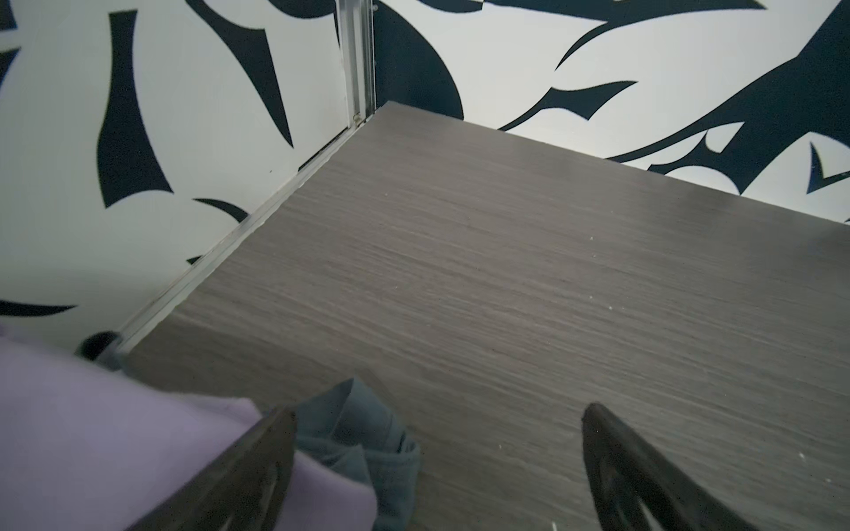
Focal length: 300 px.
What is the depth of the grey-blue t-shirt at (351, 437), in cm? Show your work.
Real size ≈ 6.9 cm
Edge pixels: (314, 396), (414, 504)
Size in pixels = √((414 − 314)² + (504 − 396)²) = 147 px
Depth = focal length × real size ÷ size in pixels = 300 × 6.9 ÷ 147 = 14.1 cm
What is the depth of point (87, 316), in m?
0.21
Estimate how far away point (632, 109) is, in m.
0.38
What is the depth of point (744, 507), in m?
0.15
